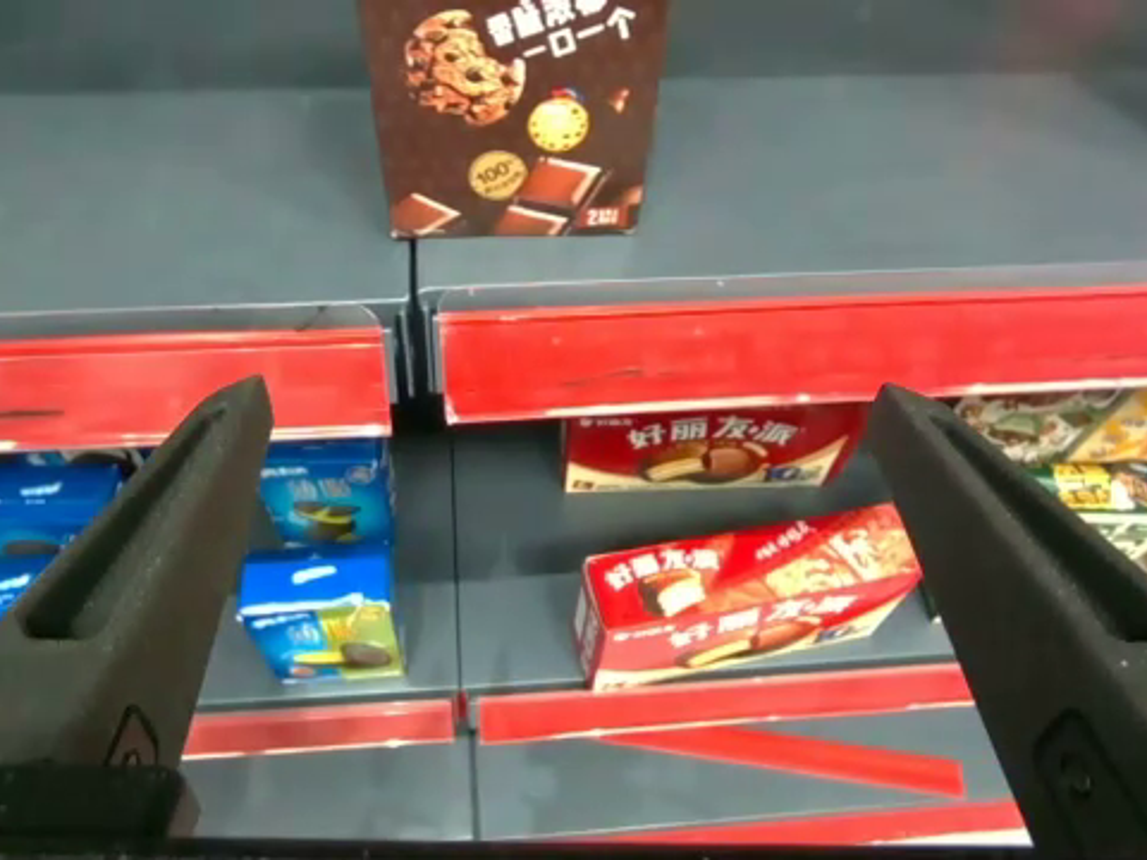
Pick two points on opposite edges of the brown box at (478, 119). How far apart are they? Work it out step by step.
True size ~ 9.6 cm
Opposite edges: (376, 119), (653, 119)
Size in pixels = 653 - 376 = 277 px
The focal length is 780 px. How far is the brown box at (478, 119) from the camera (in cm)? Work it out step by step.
Distance = focal length * true size / size in pixels = 780 * 9.6 / 277 = 27.0 cm
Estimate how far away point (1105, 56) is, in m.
0.40
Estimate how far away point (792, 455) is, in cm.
70.5
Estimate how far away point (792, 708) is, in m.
0.64
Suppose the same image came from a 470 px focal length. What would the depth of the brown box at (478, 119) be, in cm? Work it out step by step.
Distance = focal length * true size / size in pixels = 470 * 9.6 / 277 = 16.3 cm
